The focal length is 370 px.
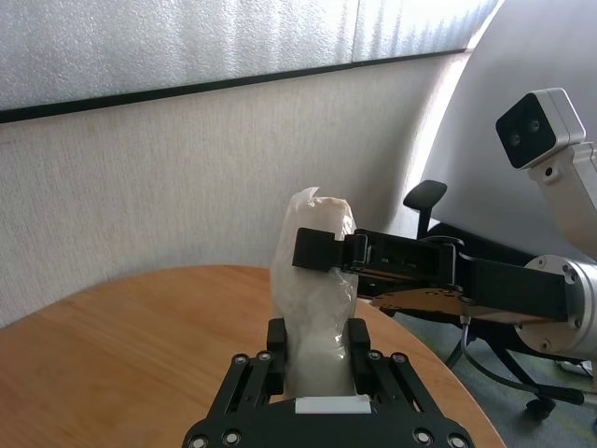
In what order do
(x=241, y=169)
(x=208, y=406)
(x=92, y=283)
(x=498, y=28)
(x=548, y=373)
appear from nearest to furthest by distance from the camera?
(x=208, y=406), (x=92, y=283), (x=241, y=169), (x=498, y=28), (x=548, y=373)

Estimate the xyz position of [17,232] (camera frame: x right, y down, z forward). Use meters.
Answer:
(-0.310, 0.006, 0.406)

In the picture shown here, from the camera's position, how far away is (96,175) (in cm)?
45.0

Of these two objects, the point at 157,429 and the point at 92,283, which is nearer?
the point at 157,429

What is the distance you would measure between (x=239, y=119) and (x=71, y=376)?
0.420 meters

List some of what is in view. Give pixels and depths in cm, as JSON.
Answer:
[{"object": "black office chair", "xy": [425, 201], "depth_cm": 111.7}, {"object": "sandbag", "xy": [317, 308], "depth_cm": 15.9}]

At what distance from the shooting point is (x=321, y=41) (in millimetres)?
635

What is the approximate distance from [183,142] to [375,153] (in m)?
0.643

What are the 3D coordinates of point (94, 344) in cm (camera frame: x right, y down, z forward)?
(-23.1, 13.5, 41.9)

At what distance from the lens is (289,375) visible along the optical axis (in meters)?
0.151

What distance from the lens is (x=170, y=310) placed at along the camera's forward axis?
1.550ft

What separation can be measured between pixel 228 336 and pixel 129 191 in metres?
0.235

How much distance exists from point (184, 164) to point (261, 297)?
0.746 feet

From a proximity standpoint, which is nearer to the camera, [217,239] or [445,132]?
[217,239]

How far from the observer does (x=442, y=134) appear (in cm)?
124.6

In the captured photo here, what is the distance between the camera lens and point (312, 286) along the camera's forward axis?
0.163 m

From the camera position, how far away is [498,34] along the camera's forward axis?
3.450ft

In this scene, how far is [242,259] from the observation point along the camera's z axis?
2.451ft
